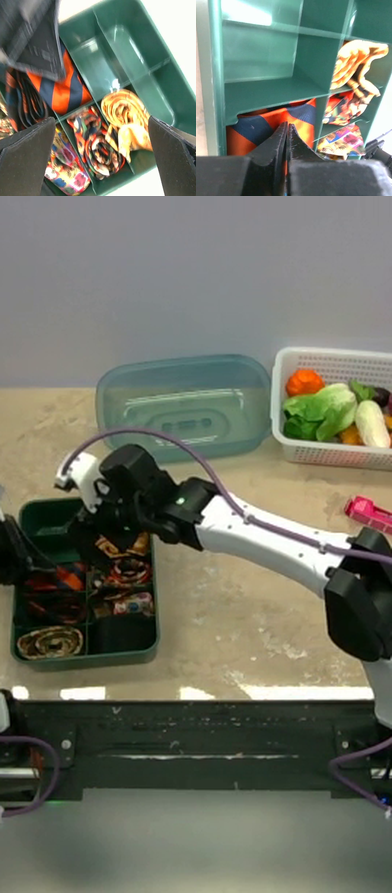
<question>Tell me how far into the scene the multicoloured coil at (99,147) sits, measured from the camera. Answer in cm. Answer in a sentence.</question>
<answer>The multicoloured coil at (99,147) lies at roughly 22cm from the camera.</answer>
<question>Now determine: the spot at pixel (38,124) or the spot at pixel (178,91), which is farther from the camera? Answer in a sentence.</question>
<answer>Seen from the camera, of the spot at pixel (38,124) and the spot at pixel (178,91) the further one is the spot at pixel (178,91).</answer>
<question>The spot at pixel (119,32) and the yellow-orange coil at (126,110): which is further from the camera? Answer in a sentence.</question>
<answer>Out of the spot at pixel (119,32) and the yellow-orange coil at (126,110), the one further from the camera is the spot at pixel (119,32).</answer>
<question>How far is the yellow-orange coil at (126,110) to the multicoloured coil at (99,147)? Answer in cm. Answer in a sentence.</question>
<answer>The segment joining the yellow-orange coil at (126,110) and the multicoloured coil at (99,147) has a length of 6cm.</answer>
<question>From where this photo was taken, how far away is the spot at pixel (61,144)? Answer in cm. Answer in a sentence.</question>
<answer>Relative to the camera, the spot at pixel (61,144) sits at a depth of 21cm.</answer>
